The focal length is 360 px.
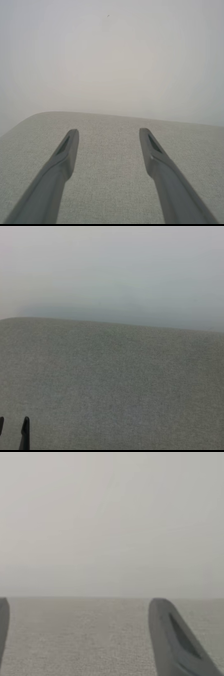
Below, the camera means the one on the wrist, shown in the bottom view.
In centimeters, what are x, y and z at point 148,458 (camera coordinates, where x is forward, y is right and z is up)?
(59.5, 6.0, 17.6)

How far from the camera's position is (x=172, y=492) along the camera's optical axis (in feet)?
2.029

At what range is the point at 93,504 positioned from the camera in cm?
62.8

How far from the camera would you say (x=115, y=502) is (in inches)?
24.65

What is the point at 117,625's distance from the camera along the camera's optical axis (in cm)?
42.2

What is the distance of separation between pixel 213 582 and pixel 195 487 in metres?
0.186

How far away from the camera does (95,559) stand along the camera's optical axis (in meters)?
0.671

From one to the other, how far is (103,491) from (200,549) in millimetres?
205

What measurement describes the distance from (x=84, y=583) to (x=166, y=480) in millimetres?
245

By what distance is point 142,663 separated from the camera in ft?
1.184

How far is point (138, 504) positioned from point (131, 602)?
0.707ft

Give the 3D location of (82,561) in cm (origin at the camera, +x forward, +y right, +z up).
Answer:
(67.2, -5.7, 0.3)

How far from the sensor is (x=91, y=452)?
23.19 inches

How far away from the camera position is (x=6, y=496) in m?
0.615

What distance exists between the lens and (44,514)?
2.072ft

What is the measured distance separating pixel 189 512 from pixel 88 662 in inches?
14.47

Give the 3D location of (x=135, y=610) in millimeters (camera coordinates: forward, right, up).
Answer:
(456, 29, -59)

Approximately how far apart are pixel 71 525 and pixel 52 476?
0.095 metres
